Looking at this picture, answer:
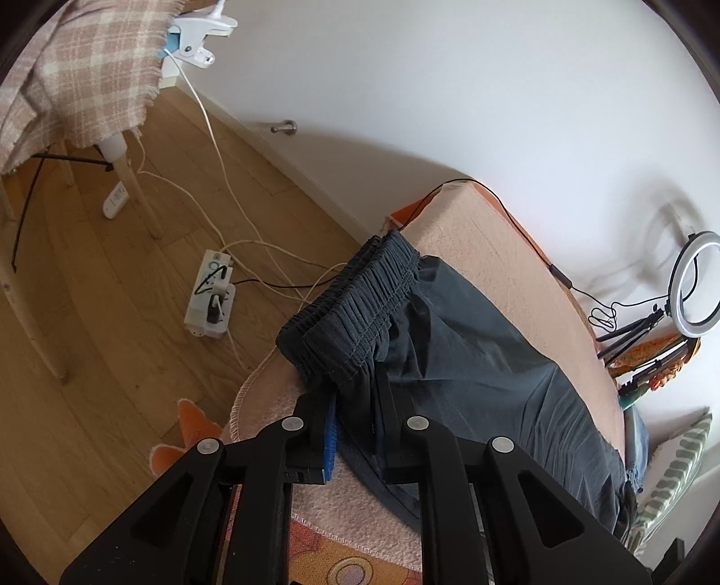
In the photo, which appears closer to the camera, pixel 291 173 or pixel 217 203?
pixel 217 203

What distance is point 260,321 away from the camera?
1.654ft

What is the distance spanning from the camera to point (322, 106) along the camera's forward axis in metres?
0.583

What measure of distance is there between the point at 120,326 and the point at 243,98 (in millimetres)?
765

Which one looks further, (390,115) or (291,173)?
(291,173)

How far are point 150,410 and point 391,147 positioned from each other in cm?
71.6

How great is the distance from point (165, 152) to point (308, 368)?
834 mm

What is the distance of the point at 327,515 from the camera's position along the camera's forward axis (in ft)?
0.299

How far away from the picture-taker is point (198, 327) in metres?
0.403

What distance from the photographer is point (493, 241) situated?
1.135ft

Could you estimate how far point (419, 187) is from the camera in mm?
597

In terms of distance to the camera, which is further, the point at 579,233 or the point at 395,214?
the point at 395,214

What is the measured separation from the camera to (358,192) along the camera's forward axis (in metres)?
0.687

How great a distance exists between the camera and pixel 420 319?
13.8 centimetres

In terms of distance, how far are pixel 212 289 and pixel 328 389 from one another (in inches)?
16.00

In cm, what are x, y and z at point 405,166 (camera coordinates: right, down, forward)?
(11.6, -30.6, 58.4)

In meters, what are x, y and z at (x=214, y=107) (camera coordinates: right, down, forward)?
(-0.509, -0.693, 0.728)
